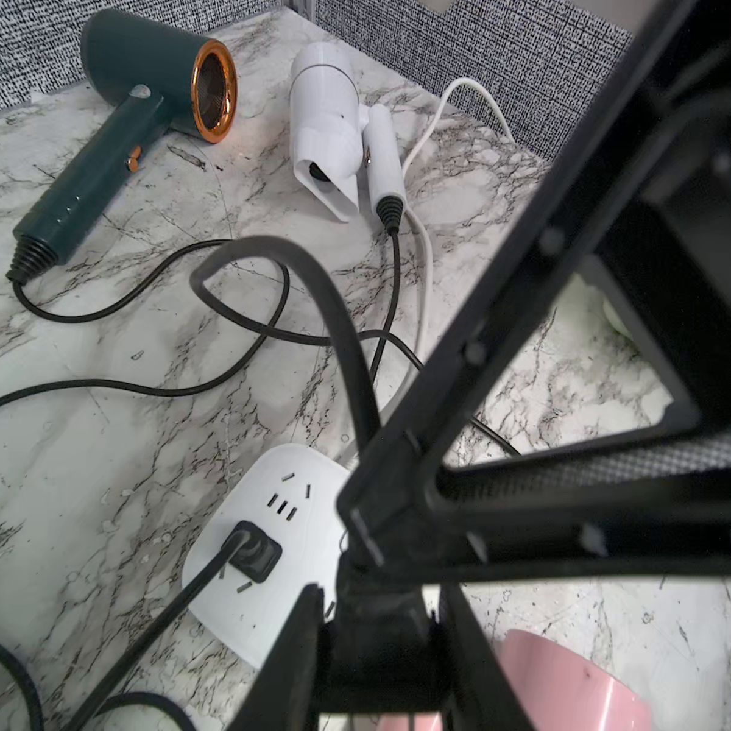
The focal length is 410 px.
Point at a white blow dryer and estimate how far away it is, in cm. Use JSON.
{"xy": [340, 133], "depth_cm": 32.8}
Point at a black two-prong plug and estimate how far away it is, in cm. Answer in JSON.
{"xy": [255, 559], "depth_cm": 20.0}
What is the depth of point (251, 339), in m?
0.295
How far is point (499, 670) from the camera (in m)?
0.063
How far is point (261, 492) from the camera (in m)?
0.219
